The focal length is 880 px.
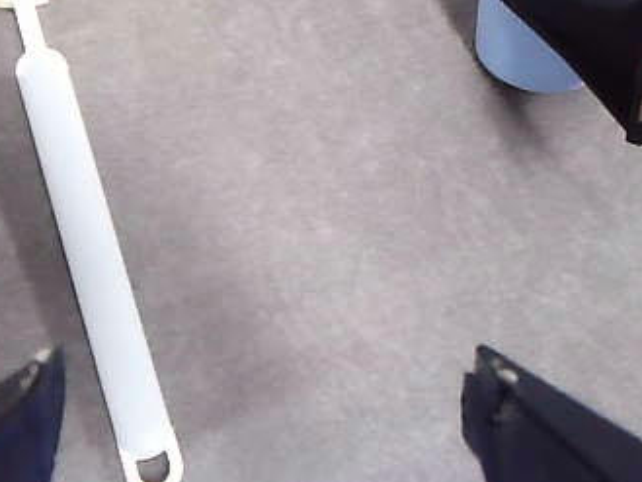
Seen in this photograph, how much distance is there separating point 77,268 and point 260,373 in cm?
7.6

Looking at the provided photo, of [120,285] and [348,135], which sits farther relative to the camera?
[348,135]

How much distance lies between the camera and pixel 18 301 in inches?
12.12

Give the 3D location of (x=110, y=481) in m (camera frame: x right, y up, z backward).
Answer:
(-0.070, -0.079, -0.294)

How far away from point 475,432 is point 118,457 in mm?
194

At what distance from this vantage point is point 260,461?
1.022 ft

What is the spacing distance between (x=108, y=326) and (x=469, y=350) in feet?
0.465

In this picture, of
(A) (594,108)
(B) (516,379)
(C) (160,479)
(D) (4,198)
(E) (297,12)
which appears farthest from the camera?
(A) (594,108)

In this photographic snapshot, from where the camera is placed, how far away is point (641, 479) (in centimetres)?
9.4

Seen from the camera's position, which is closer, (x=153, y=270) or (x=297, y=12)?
(x=153, y=270)

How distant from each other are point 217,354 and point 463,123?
0.517ft

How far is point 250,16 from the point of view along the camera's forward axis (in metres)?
0.390

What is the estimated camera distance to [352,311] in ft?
1.132

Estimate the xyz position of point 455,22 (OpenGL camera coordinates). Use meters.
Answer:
(0.064, 0.104, -0.422)

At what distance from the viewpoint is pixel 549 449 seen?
0.346ft

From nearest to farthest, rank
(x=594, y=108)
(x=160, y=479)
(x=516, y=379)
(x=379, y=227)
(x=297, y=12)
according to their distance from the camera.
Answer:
1. (x=516, y=379)
2. (x=160, y=479)
3. (x=379, y=227)
4. (x=297, y=12)
5. (x=594, y=108)

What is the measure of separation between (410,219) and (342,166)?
0.036 meters

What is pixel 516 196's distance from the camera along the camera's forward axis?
1.280 ft

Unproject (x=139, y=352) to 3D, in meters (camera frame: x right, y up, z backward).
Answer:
(-0.062, -0.038, -0.300)

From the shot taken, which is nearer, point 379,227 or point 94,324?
point 94,324

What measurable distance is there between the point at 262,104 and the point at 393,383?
0.127 metres

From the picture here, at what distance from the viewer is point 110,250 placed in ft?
1.004

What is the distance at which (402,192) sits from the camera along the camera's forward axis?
374 millimetres
